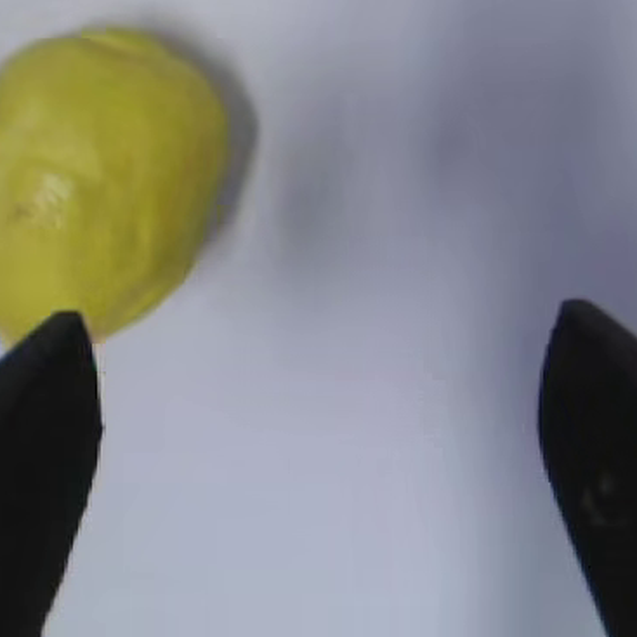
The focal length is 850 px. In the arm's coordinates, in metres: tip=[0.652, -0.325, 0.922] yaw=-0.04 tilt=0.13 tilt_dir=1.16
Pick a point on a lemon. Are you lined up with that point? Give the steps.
Lemon: at (87, 181)
Where the gripper would land: (293, 156)
Error right in the picture ≈ -0.044 m
Error up in the picture ≈ 0.011 m (as if seen from straight overhead; perspective puts the point's pixel below the landing spot)
Picture right, in the arm's axes = (cos(yaw), sin(yaw)) = (cos(-0.04), sin(-0.04)) = (0.999, -0.040)
Picture up, in the arm's axes = (-sin(yaw), cos(yaw)) = (0.040, 0.999)
Move = error right * picture right + error up * picture up = -0.044 * (0.999, -0.040) + 0.011 * (0.040, 0.999) = (-0.044, 0.013) m
Target = tip + move = (0.652, -0.325) + (-0.044, 0.013) = (0.608, -0.312) m
Distance to move = sqrt((-0.044)^2 + 0.013^2) = 0.046 m
Lined up (within 0.02 m)? 0.046 >= 0.02, so no
